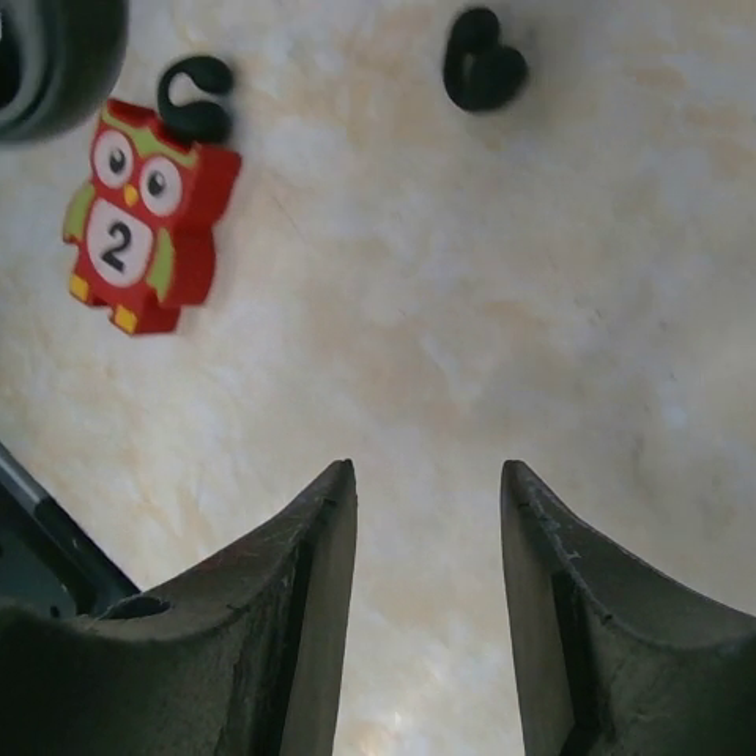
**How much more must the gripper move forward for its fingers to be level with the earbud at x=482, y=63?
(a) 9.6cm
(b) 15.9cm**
(a) 9.6cm

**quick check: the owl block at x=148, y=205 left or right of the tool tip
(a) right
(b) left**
(b) left

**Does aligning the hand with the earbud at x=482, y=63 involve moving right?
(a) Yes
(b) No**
(a) Yes

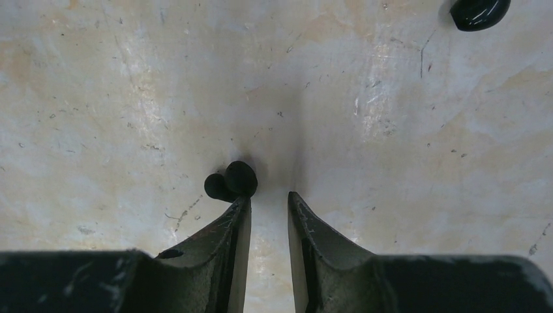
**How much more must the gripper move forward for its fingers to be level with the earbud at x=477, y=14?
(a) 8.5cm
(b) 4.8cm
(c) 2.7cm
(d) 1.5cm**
(c) 2.7cm

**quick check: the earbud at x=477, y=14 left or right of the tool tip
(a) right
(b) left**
(a) right

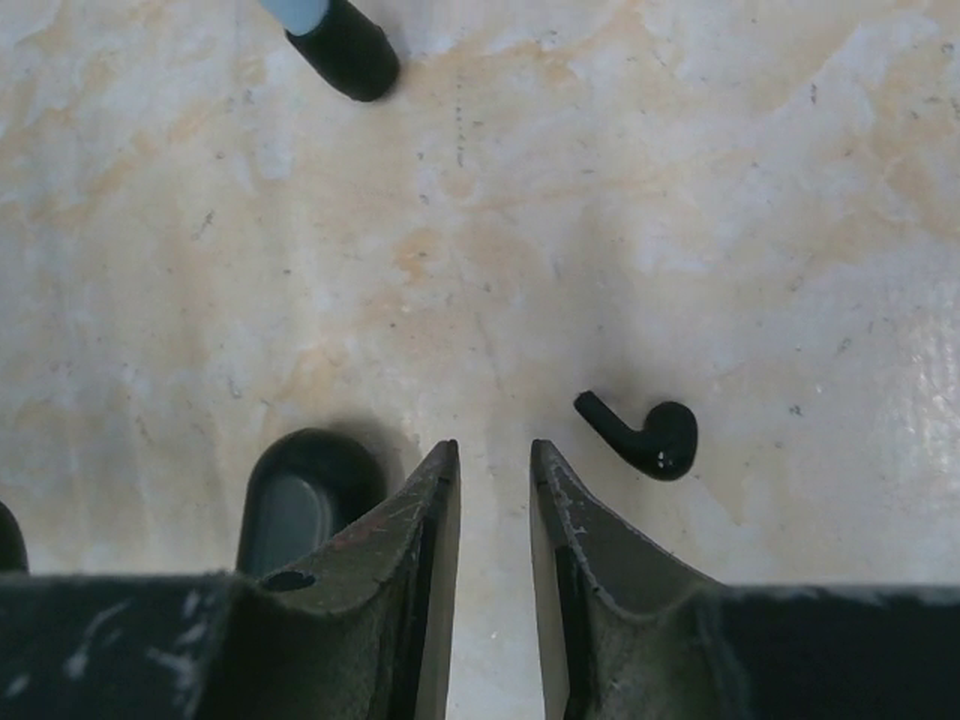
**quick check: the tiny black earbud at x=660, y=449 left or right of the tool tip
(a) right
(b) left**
(a) right

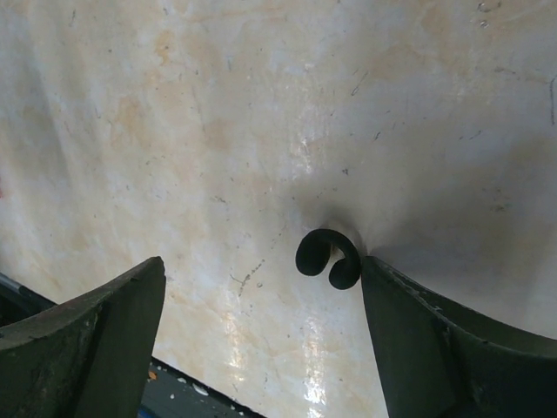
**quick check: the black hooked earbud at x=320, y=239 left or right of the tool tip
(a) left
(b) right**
(b) right

